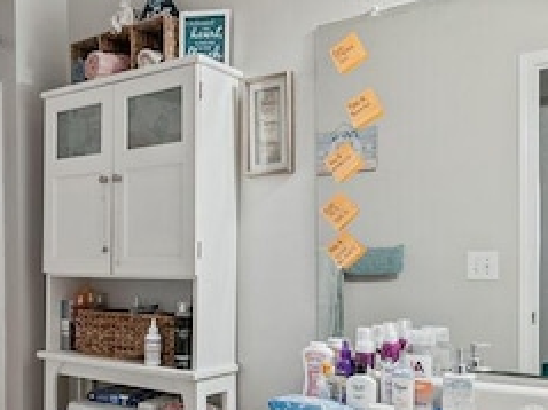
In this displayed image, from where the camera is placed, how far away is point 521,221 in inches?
67.5

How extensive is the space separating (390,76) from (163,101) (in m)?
0.64

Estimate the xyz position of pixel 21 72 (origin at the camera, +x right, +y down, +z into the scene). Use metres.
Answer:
(-0.92, -0.49, 2.31)

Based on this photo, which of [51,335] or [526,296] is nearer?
[526,296]

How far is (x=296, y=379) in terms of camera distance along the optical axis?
199cm

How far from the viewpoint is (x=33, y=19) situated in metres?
2.38

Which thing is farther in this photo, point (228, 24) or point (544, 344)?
point (228, 24)

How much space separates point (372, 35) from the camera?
6.34ft

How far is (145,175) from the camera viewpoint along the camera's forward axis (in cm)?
203

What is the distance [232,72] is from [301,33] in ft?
0.73

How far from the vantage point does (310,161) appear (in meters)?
2.01

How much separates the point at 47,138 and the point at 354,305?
118cm

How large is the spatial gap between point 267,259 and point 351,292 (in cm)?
29

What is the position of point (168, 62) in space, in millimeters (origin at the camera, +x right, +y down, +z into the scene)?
(-326, -419, 1996)

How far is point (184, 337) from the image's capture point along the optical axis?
1.97 metres

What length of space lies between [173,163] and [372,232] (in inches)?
23.6

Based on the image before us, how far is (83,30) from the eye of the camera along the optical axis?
2.48 metres

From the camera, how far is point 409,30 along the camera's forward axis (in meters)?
1.88

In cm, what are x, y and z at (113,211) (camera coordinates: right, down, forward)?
(-52, 2, 208)

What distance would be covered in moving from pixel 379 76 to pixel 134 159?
740 millimetres

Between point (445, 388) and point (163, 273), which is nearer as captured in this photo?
point (445, 388)
